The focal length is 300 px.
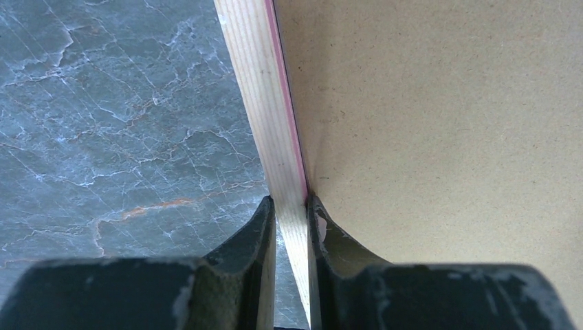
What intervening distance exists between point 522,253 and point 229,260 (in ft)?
0.608

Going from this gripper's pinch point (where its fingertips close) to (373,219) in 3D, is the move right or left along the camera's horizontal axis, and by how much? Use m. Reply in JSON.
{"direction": "right", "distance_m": 0.046}

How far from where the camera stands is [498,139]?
13.0 centimetres

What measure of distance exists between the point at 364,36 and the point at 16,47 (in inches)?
5.52

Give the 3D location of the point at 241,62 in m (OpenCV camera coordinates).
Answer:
(-0.019, -0.036, 0.104)

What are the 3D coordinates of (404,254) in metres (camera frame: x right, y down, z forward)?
(0.068, 0.055, 0.185)

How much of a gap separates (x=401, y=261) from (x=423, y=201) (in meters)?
0.056

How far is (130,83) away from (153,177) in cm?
5.5

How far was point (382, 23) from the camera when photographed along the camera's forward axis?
104 millimetres

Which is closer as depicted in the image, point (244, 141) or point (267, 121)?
point (267, 121)

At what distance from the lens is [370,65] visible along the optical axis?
0.114 meters

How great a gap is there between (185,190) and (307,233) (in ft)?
0.238

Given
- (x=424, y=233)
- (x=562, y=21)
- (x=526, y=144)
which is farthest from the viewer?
(x=424, y=233)

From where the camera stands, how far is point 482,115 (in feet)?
0.404

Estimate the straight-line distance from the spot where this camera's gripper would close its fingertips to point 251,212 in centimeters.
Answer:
3.5

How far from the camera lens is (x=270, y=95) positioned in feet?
0.361

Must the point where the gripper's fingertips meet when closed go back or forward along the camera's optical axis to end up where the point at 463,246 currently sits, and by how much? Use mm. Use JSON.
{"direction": "forward", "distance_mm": 28}

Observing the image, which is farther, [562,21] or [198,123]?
[198,123]

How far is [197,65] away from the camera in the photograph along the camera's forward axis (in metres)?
0.120

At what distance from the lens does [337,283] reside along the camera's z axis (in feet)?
0.161

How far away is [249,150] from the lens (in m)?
0.145

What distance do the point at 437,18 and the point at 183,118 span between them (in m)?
0.110

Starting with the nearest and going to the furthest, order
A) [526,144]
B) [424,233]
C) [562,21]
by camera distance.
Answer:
1. [562,21]
2. [526,144]
3. [424,233]

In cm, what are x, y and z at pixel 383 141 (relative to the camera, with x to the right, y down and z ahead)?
(4.0, -1.1, 13.5)

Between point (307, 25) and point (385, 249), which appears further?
point (385, 249)

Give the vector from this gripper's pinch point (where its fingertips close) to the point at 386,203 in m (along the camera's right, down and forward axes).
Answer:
(0.051, 0.002, 0.011)

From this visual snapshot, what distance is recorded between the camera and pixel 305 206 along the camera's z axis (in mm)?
149
